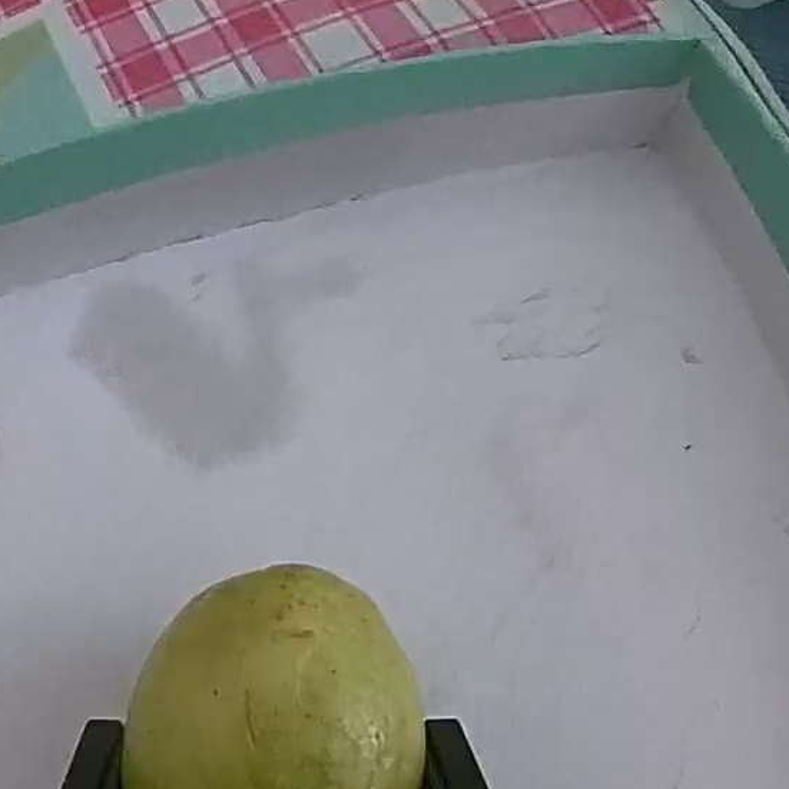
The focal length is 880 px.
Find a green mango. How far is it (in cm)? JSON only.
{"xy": [271, 722], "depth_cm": 9.5}
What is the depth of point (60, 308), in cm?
15.7
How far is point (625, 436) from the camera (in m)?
0.139
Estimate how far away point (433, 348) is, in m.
0.147
